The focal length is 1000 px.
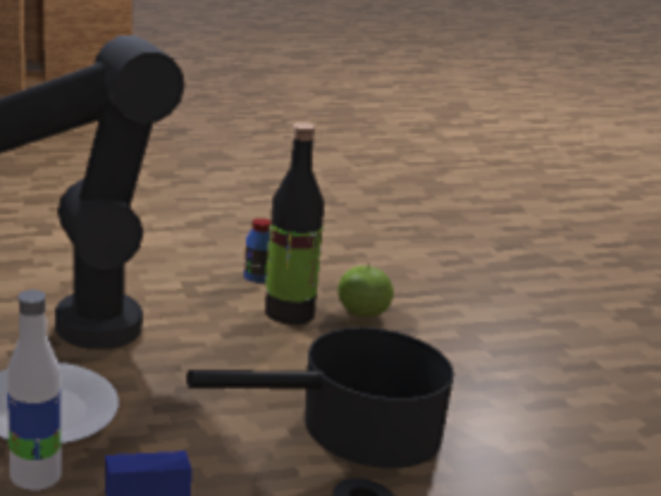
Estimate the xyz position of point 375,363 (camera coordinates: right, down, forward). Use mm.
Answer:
(53, 150, 1384)

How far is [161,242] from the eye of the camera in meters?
1.780

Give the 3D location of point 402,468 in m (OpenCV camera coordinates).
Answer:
(0.076, 0.256, 1.259)

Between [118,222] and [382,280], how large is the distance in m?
0.425

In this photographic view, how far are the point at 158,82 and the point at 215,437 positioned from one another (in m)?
0.460

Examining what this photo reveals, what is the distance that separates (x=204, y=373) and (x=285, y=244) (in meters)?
0.379

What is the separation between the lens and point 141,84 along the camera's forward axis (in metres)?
1.290

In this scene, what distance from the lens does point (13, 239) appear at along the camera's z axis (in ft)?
5.656

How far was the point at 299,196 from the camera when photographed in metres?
1.476

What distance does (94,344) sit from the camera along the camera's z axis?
140.5 centimetres

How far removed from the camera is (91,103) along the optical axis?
51.87 inches

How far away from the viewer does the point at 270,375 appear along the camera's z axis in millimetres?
1208

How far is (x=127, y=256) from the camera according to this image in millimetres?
1382

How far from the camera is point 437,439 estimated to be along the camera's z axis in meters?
1.283

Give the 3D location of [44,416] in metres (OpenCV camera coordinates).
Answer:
(-0.311, 0.189, 1.084)
